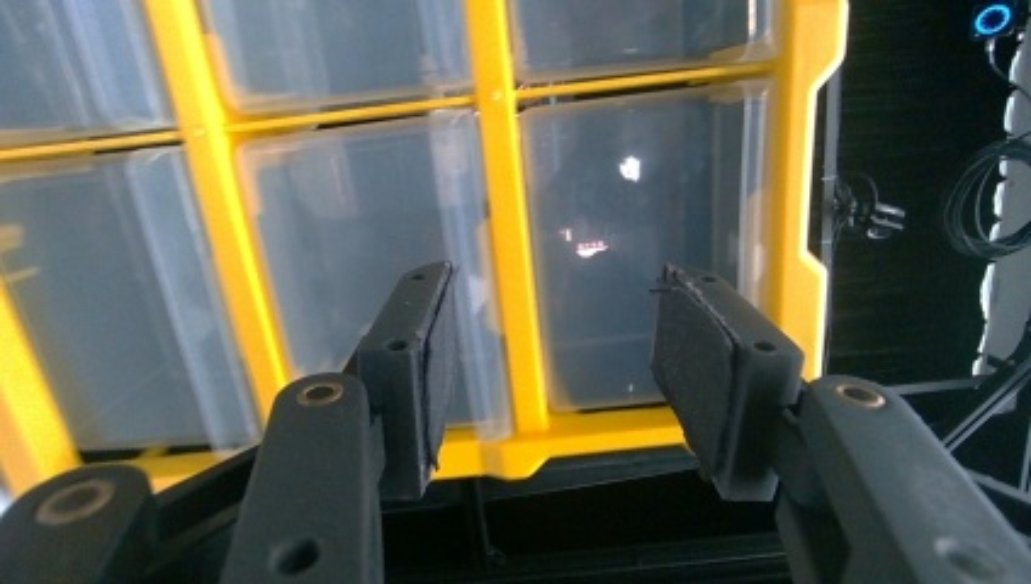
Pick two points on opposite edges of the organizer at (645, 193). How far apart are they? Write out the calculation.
Real size ~ 7.6 cm
Edges: (536, 259), (756, 237)
Size in pixels = sqrt((756 - 536)**2 + (259 - 237)**2) = 221 px
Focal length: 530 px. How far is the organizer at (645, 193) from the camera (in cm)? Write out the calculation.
Distance from the camera = focal length * real size / size in pixels = 530 * 7.6 / 221 = 18.2 cm
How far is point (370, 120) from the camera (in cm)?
17.4
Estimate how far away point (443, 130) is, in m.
0.171
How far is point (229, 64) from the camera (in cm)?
16.7
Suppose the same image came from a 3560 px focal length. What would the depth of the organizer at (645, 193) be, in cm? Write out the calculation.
Distance from the camera = focal length * real size / size in pixels = 3560 * 7.6 / 221 = 122.4 cm
